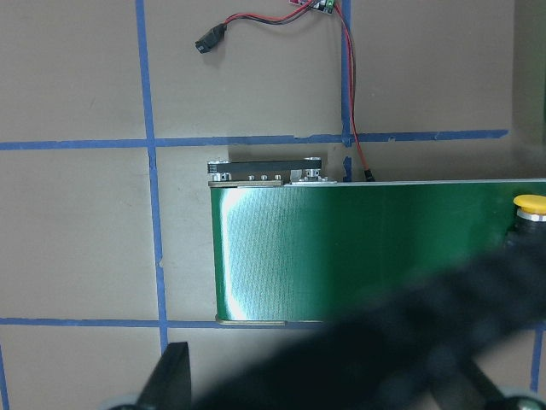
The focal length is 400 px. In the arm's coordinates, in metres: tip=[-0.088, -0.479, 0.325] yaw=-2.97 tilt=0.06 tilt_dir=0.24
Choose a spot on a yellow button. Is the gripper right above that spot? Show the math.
Yellow button: pixel (531, 204)
Where the gripper would land: (304, 231)
Gap right in the image ≈ 0.223 m
Gap up in the image ≈ 0.027 m
Image right, in the arm's axes = (cos(yaw), sin(yaw)) = (cos(-2.97), sin(-2.97)) = (-0.985, -0.171)
Image up, in the arm's axes = (-sin(yaw), cos(yaw)) = (0.171, -0.985)
Move = gap right × image right + gap up × image up = 0.223 × (-0.985, -0.171) + 0.027 × (0.171, -0.985) = (-0.215, -0.065) m
New position = tip + move = (-0.088, -0.479) + (-0.215, -0.065) = (-0.303, -0.544) m
Distance to move = √((-0.215)² + (-0.065)²) = 0.225 m
Lined up (within 0.02 m)? 0.225 ≥ 0.02, so no
